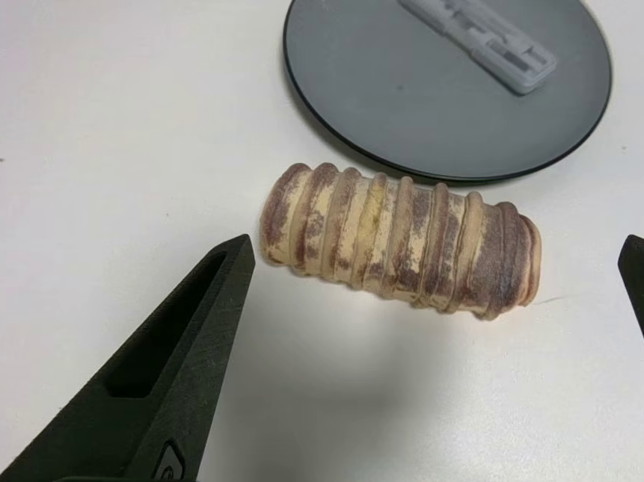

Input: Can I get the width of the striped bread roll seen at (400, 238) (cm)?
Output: I'd estimate 6 centimeters.
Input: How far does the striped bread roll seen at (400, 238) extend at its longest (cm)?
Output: 15 centimeters.
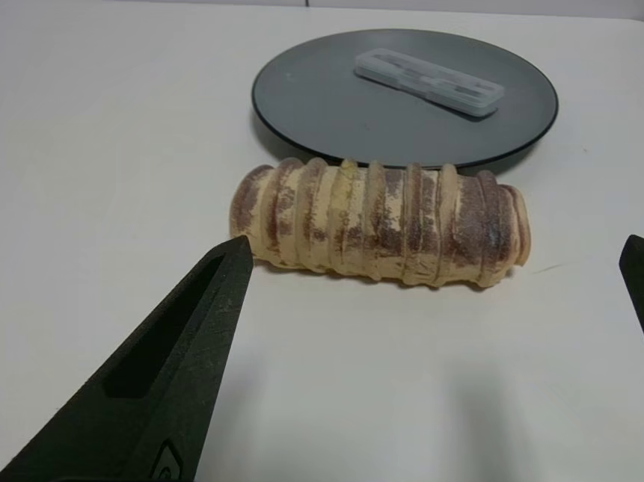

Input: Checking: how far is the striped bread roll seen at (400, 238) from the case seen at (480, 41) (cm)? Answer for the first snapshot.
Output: About 18 centimeters apart.
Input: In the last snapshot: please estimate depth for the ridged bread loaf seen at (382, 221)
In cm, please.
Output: Maybe 23 centimeters.
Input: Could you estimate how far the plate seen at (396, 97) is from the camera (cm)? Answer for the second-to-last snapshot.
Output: 33 centimeters or so.
